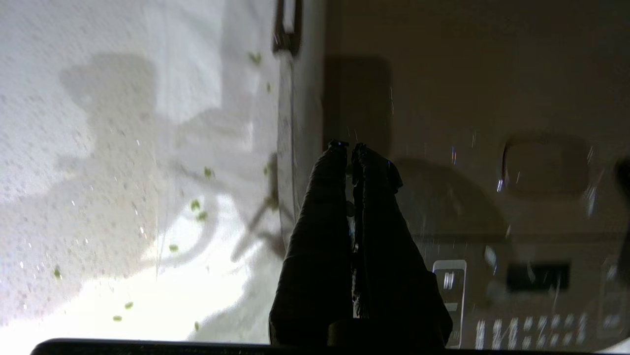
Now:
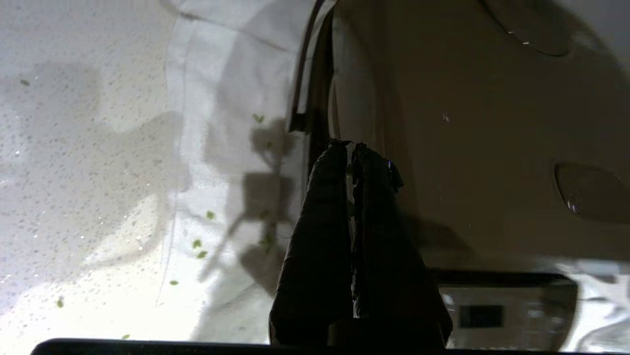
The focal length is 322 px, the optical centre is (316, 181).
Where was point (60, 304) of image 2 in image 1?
[57, 275]
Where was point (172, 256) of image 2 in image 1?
[169, 219]
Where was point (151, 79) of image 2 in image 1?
[128, 20]
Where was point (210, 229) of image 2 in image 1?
[209, 188]
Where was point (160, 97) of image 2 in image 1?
[139, 41]
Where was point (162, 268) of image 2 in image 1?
[160, 233]
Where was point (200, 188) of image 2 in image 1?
[195, 143]
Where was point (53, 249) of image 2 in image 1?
[43, 217]
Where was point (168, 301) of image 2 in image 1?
[170, 267]
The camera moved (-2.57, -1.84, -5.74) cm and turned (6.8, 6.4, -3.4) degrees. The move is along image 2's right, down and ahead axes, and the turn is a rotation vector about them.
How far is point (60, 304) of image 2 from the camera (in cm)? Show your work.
In image 1: (57, 275)
Lens distortion: small
Corrected for the turn = (57, 275) rotated by (-6.8, -6.4, 3.4) degrees = (-30, 312)
Parallax in x = -30 - 60 = -90 px
Pixels from centre = -30 - 316 = -346 px
Depth = (focal length * move right - pixels from centre * move ahead) / parallax = (322 * (-2.57) - (-346) * (-5.74)) / (-90) = (-827.54 - 1986.04) / (-90) = -2813.58 / (-90) = 31.3 cm
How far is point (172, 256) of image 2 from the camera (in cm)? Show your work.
In image 1: (169, 219)
Lens distortion: small
Corrected for the turn = (169, 219) rotated by (-6.8, -6.4, 3.4) degrees = (116, 251)
Parallax in x = 116 - 172 = -56 px
Pixels from centre = 116 - 316 = -200 px
Depth = (focal length * move right - pixels from centre * move ahead) / parallax = (322 * (-2.57) - (-200) * (-5.74)) / (-56) = (-827.54 - 1148) / (-56) = -1975.54 / (-56) = 35.3 cm
